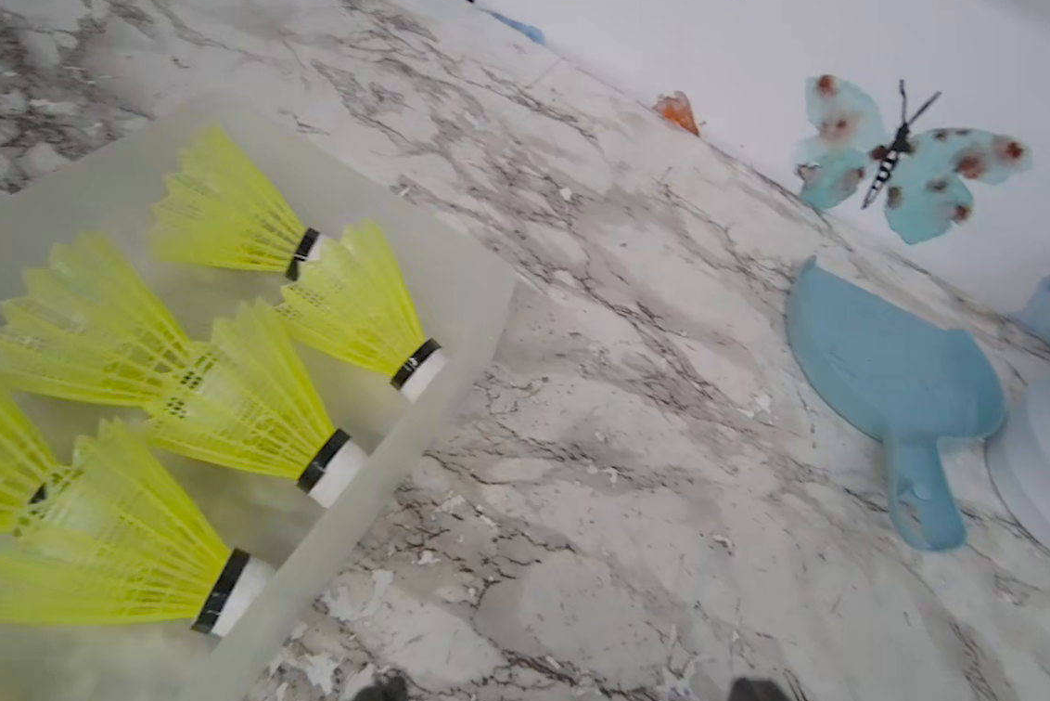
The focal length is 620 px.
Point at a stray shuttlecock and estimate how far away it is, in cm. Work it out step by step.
Pixel: (116, 555)
Edges: (32, 506), (205, 632)
Size in pixels = √((205 − 32)² + (632 − 506)²) = 214 px
Actual size ≈ 6.1 cm
Distance = focal length × actual size / size in pixels = 620 × 6.1 / 214 = 17.7 cm
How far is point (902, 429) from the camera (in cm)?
34.9
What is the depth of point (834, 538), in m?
0.32
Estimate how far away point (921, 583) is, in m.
0.32
